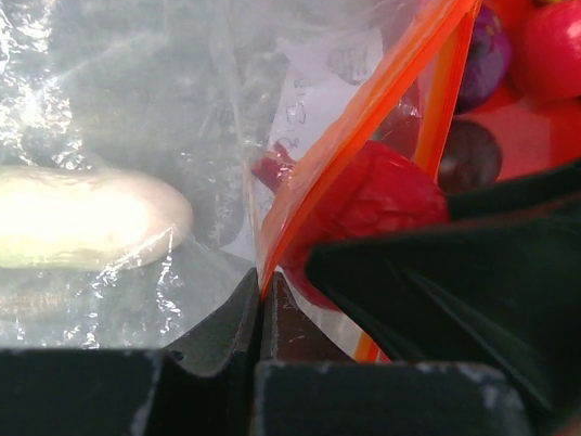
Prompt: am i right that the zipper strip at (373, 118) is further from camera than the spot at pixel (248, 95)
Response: no

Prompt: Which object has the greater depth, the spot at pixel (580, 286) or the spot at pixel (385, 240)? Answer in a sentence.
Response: In this photo, of the spot at pixel (580, 286) and the spot at pixel (385, 240), the more distant one is the spot at pixel (385, 240).

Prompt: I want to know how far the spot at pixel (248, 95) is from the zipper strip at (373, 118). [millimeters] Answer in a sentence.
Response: Measured in 3D, the distance from the spot at pixel (248, 95) to the zipper strip at (373, 118) is 182mm.

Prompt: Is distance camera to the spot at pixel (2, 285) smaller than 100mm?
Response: no

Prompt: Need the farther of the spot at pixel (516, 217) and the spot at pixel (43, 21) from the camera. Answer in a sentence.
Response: Looking at the spot at pixel (516, 217) and the spot at pixel (43, 21), the one further back is the spot at pixel (43, 21).

